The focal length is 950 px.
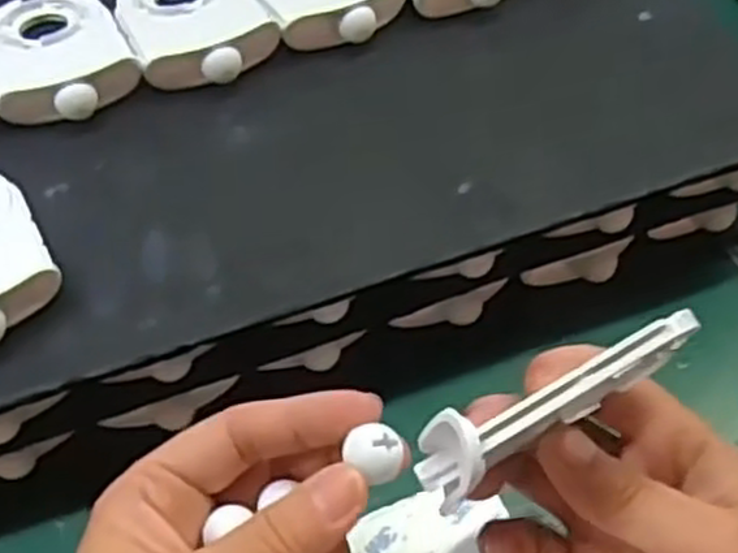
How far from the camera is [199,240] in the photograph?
34.6cm

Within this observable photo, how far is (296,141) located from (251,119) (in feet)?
0.074

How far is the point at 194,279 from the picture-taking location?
336 mm

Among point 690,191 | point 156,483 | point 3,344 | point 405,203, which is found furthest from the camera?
point 690,191

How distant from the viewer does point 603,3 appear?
438 mm

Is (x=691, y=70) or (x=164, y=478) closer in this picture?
(x=164, y=478)

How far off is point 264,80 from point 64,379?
6.28 inches

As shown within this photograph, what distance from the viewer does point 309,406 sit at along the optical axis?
267 mm

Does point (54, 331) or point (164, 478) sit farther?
point (54, 331)

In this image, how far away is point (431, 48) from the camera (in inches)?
16.43

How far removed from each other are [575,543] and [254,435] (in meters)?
0.109

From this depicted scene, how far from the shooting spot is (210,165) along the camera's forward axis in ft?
1.215

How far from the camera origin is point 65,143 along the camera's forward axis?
0.378 m

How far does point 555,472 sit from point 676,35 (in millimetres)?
237

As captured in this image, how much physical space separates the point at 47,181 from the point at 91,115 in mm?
37

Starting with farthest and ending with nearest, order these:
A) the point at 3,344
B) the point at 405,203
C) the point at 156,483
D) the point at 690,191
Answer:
the point at 690,191, the point at 405,203, the point at 3,344, the point at 156,483

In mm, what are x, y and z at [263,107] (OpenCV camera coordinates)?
(-43, -69, 393)

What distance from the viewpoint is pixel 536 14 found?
1.422ft

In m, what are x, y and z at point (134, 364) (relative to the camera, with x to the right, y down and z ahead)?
(-0.079, 0.030, 0.317)

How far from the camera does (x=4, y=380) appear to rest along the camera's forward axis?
31.1 cm

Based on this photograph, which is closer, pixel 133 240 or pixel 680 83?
pixel 133 240

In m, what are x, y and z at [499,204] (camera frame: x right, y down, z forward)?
(0.048, -0.026, 0.356)
